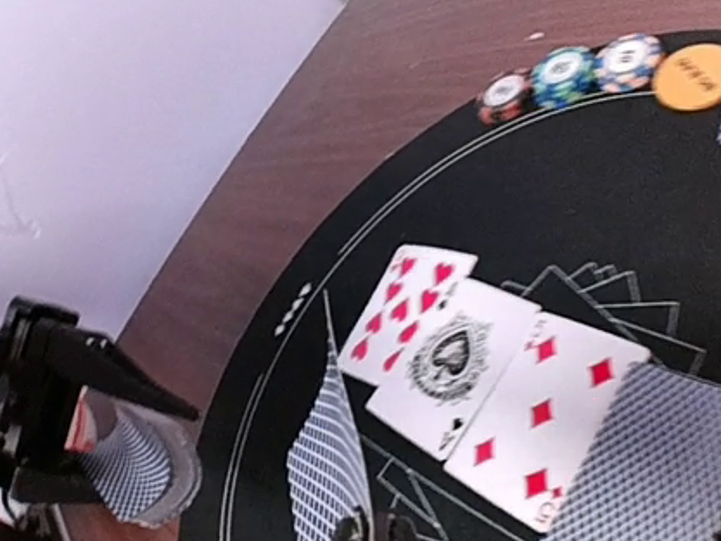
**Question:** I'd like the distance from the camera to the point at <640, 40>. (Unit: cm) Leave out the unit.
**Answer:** 29.6

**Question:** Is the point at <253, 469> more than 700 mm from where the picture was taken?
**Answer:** no

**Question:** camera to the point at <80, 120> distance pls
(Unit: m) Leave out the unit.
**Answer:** 0.596

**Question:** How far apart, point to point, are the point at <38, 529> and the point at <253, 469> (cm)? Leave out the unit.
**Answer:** 28.1

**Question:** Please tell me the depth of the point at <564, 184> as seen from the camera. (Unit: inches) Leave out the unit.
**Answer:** 11.7

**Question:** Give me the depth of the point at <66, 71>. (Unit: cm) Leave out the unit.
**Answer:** 57.4

